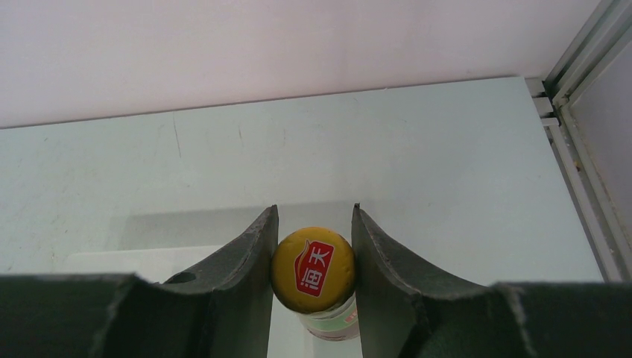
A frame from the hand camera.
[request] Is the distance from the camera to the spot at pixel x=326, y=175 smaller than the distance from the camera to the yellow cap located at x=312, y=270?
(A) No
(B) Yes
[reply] A
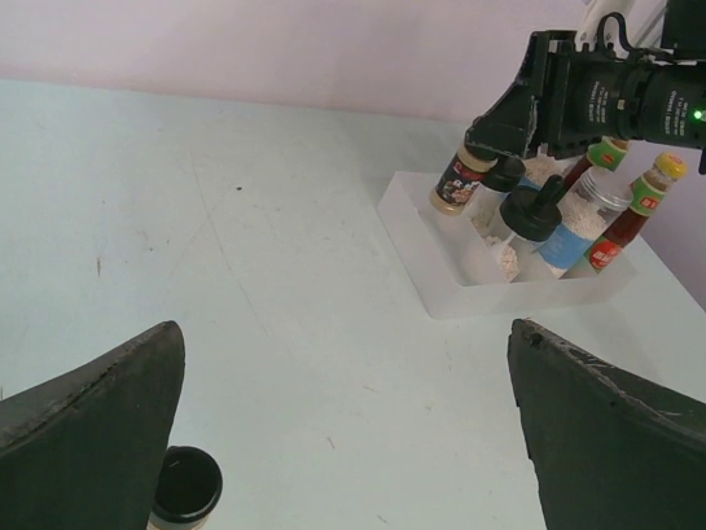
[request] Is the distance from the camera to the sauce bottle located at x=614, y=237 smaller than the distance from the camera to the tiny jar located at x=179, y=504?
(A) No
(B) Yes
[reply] A
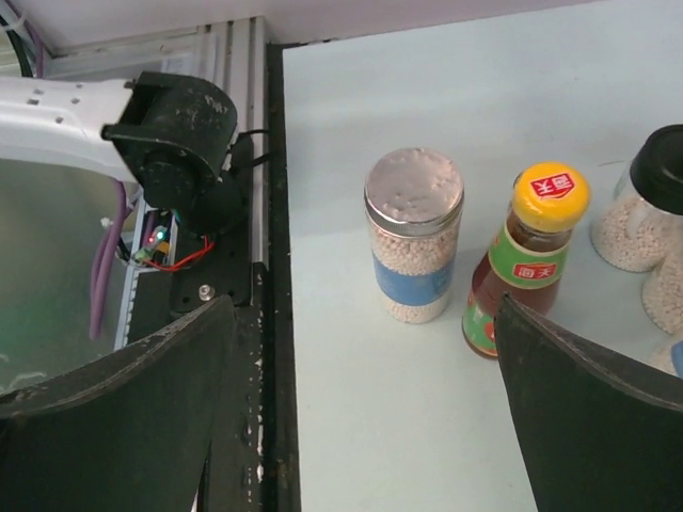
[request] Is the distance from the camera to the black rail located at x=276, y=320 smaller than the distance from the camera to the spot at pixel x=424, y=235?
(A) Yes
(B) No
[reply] B
